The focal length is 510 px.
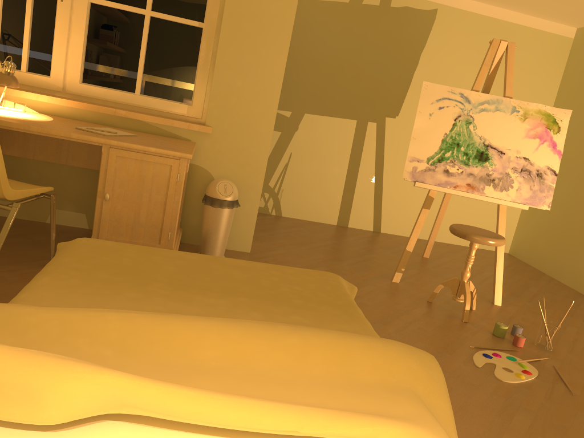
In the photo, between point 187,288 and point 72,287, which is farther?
point 187,288

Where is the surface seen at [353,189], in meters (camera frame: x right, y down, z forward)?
(0.63, -0.30, 5.15)

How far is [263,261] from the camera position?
3.54 m

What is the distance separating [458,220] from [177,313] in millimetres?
4455

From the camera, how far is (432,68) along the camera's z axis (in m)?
4.97

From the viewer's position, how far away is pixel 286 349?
4.36 feet

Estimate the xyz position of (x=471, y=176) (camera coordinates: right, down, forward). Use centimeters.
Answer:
(128, -30, 359)

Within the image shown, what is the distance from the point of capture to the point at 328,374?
131cm

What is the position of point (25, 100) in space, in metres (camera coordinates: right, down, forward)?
(-1.69, -0.75, 3.21)

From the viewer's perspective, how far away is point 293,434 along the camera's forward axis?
105 centimetres

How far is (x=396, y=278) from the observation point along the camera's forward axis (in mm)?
3688

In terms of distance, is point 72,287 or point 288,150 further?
point 288,150

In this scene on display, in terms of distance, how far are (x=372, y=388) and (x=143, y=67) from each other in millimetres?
2830

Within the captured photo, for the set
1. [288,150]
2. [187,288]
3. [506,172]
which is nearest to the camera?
[187,288]

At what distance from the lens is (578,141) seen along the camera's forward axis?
4.81 meters

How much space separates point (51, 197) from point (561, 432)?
8.47ft

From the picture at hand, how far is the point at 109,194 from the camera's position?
2758 mm

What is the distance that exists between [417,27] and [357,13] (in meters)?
0.61

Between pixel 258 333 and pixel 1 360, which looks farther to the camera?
pixel 258 333

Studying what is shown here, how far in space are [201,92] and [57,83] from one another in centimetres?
93

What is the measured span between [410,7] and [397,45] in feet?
1.21

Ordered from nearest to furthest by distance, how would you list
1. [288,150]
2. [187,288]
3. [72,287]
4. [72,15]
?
1. [72,287]
2. [187,288]
3. [72,15]
4. [288,150]

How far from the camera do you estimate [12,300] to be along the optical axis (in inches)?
56.2
